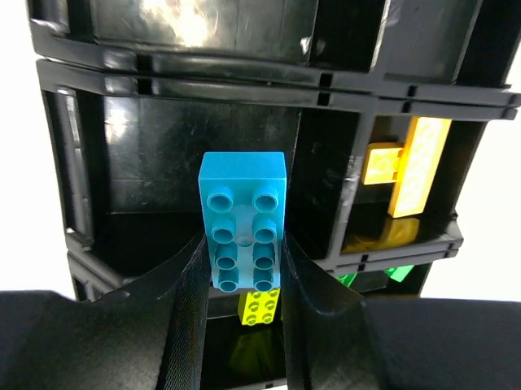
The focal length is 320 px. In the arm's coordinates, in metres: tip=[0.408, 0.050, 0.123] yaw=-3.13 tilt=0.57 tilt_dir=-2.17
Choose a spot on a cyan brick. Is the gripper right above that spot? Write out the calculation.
Cyan brick: pixel (242, 219)
Going straight down, the gripper lands at: (246, 234)
Error right in the picture ≈ -0.007 m
Error up in the picture ≈ 0.017 m
Picture right, in the arm's axes = (cos(yaw), sin(yaw)) = (cos(-3.13), sin(-3.13)) = (-1.000, -0.012)
Picture up, in the arm's axes = (-sin(yaw), cos(yaw)) = (0.012, -1.000)
Move = error right × picture right + error up × picture up = -0.007 × (-1.000, -0.012) + 0.017 × (0.012, -1.000) = (0.007, -0.017) m
New position = tip + move = (0.408, 0.050) + (0.007, -0.017) = (0.415, 0.033) m
Length of the move = √(0.007² + (-0.017)²) = 0.018 m
Lined up (within 0.02 m)? 0.018 < 0.02, so yes
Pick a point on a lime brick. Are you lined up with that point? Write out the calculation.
Lime brick: pixel (260, 306)
Going straight down, the gripper lands at: (246, 234)
Error right in the picture ≈ 0.037 m
Error up in the picture ≈ -0.127 m
Picture right, in the arm's axes = (cos(yaw), sin(yaw)) = (cos(-3.13), sin(-3.13)) = (-1.000, -0.012)
Picture up, in the arm's axes = (-sin(yaw), cos(yaw)) = (0.012, -1.000)
Move = error right × picture right + error up × picture up = 0.037 × (-1.000, -0.012) + (-0.127) × (0.012, -1.000) = (-0.039, 0.127) m
New position = tip + move = (0.408, 0.050) + (-0.039, 0.127) = (0.369, 0.177) m
Length of the move = √((-0.039)² + 0.127²) = 0.133 m
Lined up (within 0.02 m)? 0.133 ≥ 0.02, so no
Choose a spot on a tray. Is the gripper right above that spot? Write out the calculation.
Tray: pixel (163, 155)
Going straight down, the gripper lands at: (246, 234)
Error right in the picture ≈ -0.029 m
Error up in the picture ≈ 0.010 m
Picture right, in the arm's axes = (cos(yaw), sin(yaw)) = (cos(-3.13), sin(-3.13)) = (-1.000, -0.012)
Picture up, in the arm's axes = (-sin(yaw), cos(yaw)) = (0.012, -1.000)
Move = error right × picture right + error up × picture up = -0.029 × (-1.000, -0.012) + 0.010 × (0.012, -1.000) = (0.029, -0.010) m
New position = tip + move = (0.408, 0.050) + (0.029, -0.010) = (0.437, 0.040) m
Length of the move = √(0.029² + (-0.010)²) = 0.031 m
Lined up (within 0.02 m)? 0.031 ≥ 0.02, so no
